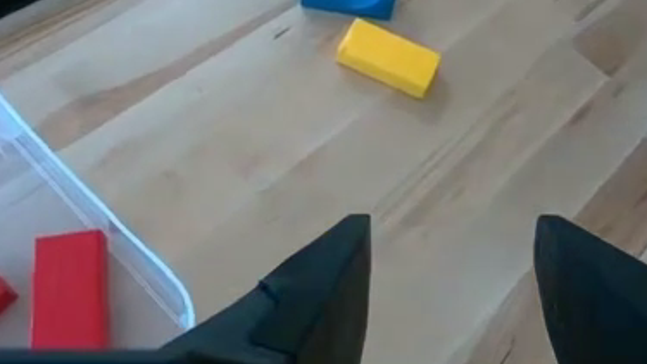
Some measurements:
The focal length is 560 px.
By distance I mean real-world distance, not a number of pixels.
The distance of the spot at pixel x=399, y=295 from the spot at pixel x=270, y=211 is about 85 mm.
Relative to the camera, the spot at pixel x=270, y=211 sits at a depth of 318 mm.
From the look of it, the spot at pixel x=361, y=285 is 89 mm from the camera.
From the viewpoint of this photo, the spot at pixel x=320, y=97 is 348 mm away.
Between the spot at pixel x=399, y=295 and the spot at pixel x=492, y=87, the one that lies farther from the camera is the spot at pixel x=492, y=87.
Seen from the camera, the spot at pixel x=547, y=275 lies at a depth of 95 mm.
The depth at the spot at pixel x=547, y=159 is 338 mm.
